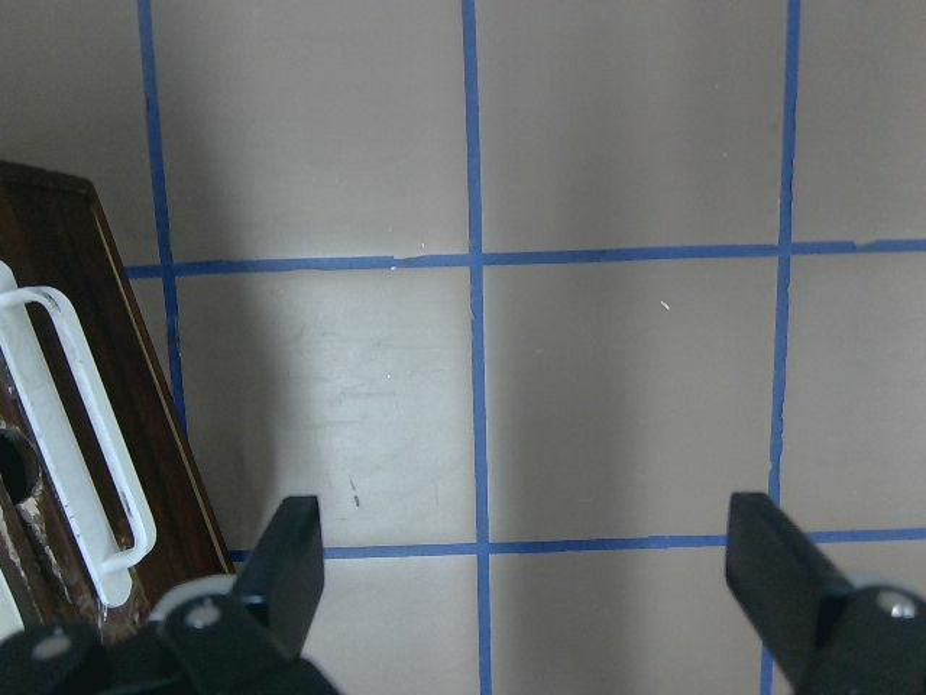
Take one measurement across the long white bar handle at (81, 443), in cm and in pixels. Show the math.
Actual span ≈ 16.2 cm
Endpoints: (22, 288), (128, 568)
Span in pixels = sqrt((128 - 22)^2 + (568 - 288)^2) = 299 px
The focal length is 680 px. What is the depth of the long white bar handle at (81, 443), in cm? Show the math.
Distance = focal length * actual span / span in pixels = 680 * 16.2 / 299 = 36.8 cm
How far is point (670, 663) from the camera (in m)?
0.57
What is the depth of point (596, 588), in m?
0.56
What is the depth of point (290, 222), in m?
0.51
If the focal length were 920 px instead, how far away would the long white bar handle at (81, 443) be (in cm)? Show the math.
Distance = focal length * actual span / span in pixels = 920 * 16.2 / 299 = 49.8 cm
